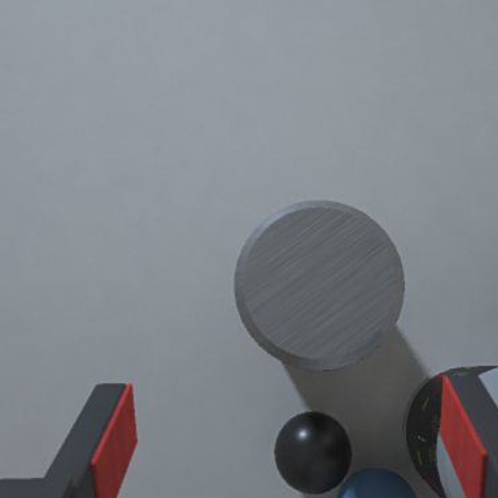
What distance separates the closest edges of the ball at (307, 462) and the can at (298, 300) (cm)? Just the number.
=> 2.1
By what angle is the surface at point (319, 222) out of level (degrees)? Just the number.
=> 0
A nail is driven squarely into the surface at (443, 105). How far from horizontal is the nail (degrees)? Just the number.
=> 90
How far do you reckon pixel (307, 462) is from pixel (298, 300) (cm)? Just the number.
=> 10.7
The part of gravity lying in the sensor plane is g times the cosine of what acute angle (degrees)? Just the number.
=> 77
